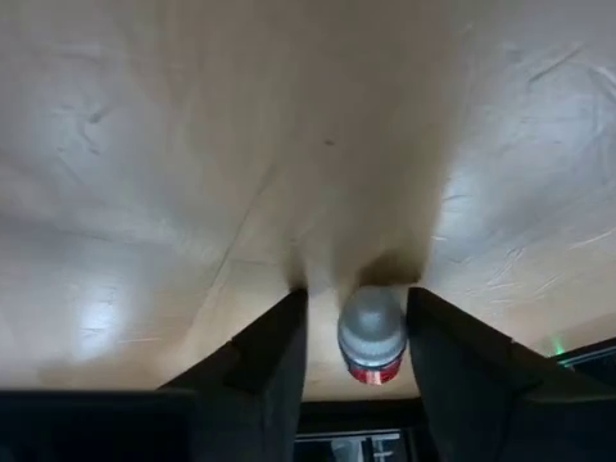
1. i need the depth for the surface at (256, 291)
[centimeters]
10.3 cm.
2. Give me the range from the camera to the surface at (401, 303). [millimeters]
110 mm.
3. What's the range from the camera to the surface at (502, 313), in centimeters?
13.5 cm.
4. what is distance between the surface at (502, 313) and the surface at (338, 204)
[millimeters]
90 mm.
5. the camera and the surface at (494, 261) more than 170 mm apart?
No.
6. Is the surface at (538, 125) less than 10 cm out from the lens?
Yes.
